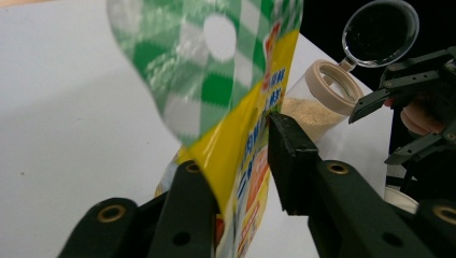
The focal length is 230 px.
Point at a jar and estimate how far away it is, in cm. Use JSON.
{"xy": [321, 99], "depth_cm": 27.0}
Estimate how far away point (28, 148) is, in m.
0.186
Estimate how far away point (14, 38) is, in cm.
23.8
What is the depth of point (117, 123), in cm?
23.2
